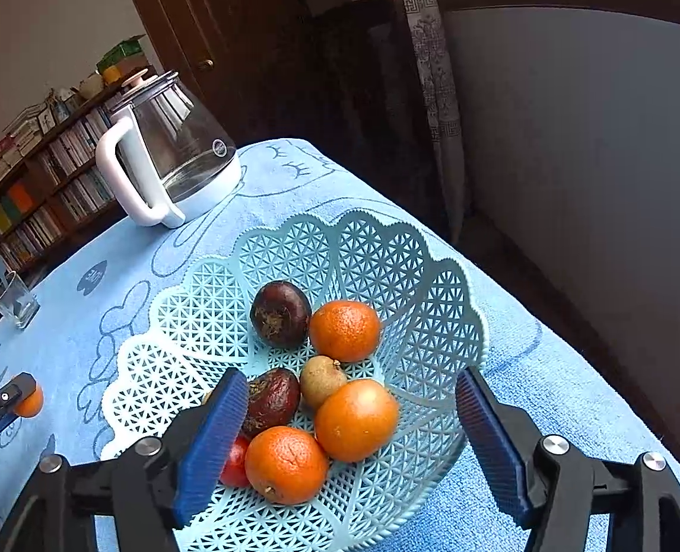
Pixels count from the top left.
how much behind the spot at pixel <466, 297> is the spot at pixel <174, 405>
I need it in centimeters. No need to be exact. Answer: The gap is 5 cm.
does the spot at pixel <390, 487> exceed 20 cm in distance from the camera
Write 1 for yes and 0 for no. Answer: 0
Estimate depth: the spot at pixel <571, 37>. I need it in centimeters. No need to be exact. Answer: Maybe 44 cm.
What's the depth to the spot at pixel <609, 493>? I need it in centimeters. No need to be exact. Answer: Roughly 5 cm from the viewpoint.
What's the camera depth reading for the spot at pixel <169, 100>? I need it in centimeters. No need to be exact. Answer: I'd say 37 cm.
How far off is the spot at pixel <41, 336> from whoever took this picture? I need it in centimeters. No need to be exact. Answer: 37 cm, roughly.
